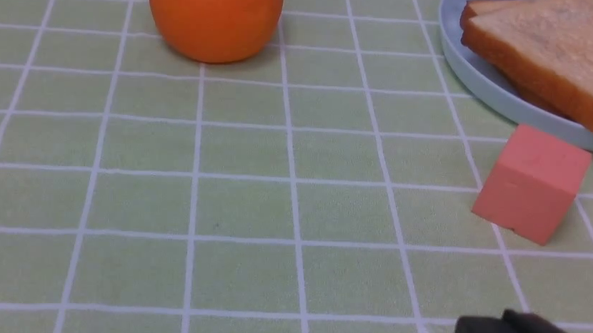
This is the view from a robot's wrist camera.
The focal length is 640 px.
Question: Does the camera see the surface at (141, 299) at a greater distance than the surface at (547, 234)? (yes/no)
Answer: No.

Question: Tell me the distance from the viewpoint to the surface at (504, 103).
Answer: 34.5 centimetres.

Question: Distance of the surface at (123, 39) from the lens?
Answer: 36.1 centimetres.

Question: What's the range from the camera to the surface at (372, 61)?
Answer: 38.0 centimetres.

